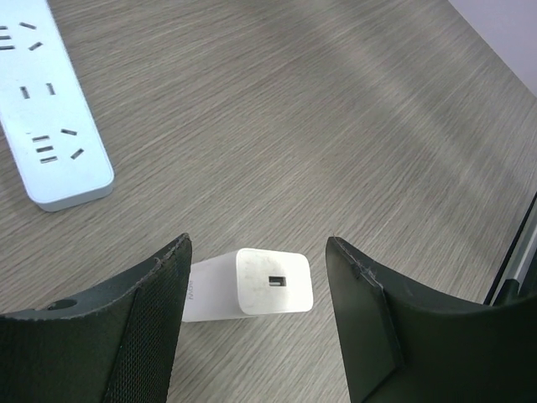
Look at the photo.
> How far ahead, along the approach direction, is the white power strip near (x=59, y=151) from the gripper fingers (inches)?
2.3in
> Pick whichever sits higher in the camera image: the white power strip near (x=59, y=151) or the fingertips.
The white power strip near (x=59, y=151)
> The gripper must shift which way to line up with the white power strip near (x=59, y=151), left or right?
Left
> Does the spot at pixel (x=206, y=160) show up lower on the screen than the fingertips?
No
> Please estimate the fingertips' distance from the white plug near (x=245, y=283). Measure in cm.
2.1cm
